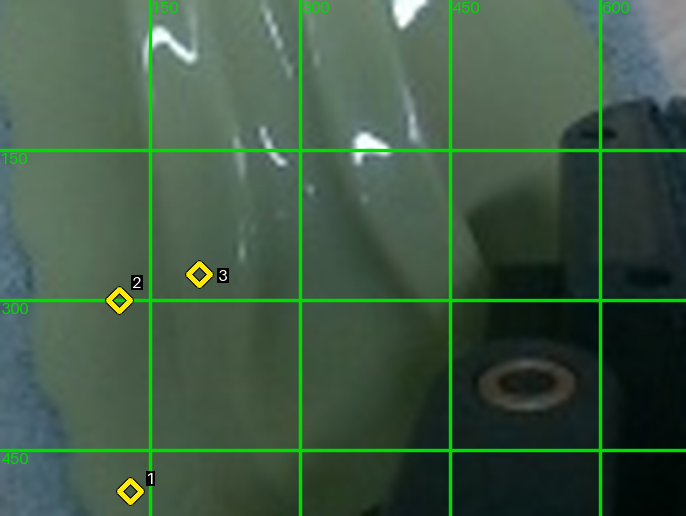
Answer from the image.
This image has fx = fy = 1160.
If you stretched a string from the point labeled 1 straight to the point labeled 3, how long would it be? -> 2.3 cm
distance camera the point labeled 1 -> 10.9 cm
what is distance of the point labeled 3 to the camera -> 9.9 cm
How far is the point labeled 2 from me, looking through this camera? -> 11.0 cm
